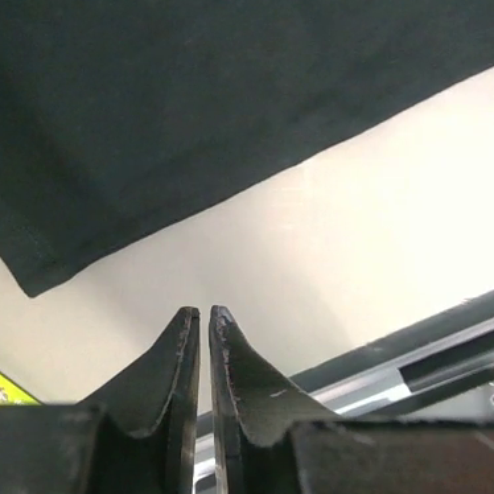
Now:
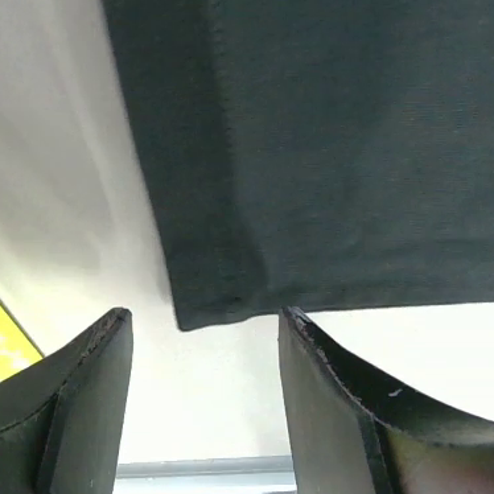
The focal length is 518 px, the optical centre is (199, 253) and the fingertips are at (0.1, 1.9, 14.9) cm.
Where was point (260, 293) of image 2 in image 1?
[67, 252]
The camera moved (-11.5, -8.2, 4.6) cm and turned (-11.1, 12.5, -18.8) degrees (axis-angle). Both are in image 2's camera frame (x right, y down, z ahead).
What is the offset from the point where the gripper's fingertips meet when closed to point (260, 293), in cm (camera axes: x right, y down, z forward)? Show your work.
Same point in image 1: (67, 252)
Lens distortion: small
Corrected for the turn = (67, 252) rotated by (11.1, -12.5, 18.8) degrees = (-41, 79)
Disparity in x = -41 - 260 = -301 px
Pixels from centre = -41 - 199 = -240 px
Depth = (focal length * move right - pixels from centre * move ahead) / disparity = (518 * (-11.5) - (-240) * 4.6) / (-301) = (-5957 - (-1104)) / (-301) = -4853 / (-301) = 16.1 cm
Right of the camera = (x - centre x) * depth / focal length = (260 - 199) * 16.1 / 518 = 1.9 cm
Down from the camera = (y - centre y) * depth / focal length = (293 - 253) * 16.1 / 518 = 1.2 cm
Offset = (right, down, depth) - fingertips = (1.9, 1.2, 16.1) - (0.1, 1.9, 14.9) = (1.8, -0.7, 1.2) cm
Would closing now pinch that exact spot? maybe
